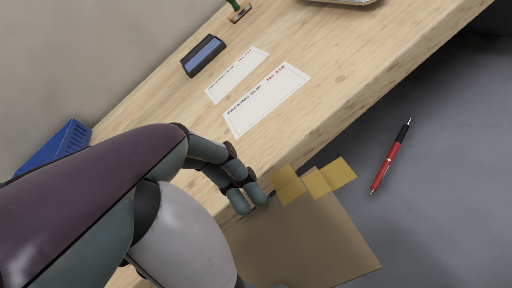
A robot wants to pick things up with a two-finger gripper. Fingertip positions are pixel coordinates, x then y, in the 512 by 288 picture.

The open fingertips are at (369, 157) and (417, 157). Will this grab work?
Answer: Yes

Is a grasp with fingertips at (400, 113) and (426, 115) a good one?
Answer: No

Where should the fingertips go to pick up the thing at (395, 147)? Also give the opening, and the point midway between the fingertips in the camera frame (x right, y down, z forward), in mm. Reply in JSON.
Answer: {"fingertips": [[379, 151], [404, 158]], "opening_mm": 34, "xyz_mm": [200, 16, 342]}

